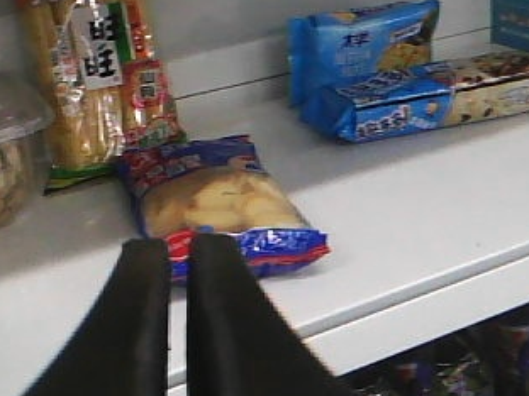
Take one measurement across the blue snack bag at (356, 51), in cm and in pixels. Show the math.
Physical span ≈ 13.7 cm
Endpoints: (288, 61), (429, 41)
Span in pixels = sqrt((429 - 288)^2 + (61 - 41)^2) = 142 px
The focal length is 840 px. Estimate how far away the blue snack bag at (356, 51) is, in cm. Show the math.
Depth = focal length * physical span / span in pixels = 840 * 13.7 / 142 = 81.0 cm
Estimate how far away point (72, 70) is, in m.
0.70
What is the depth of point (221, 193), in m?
0.58
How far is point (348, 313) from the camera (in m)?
0.50
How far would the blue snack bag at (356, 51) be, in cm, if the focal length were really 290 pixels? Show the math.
Depth = focal length * physical span / span in pixels = 290 * 13.7 / 142 = 28.0 cm
